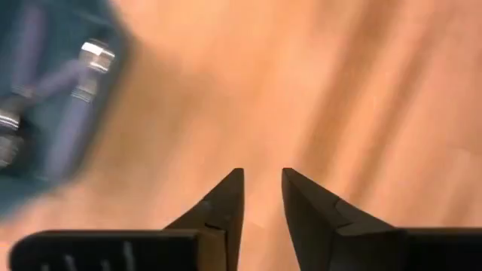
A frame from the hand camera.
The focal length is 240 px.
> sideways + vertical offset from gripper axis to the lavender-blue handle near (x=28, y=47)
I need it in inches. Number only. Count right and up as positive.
(-8.8, 2.3)
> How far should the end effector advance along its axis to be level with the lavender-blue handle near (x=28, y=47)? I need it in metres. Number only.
0.160
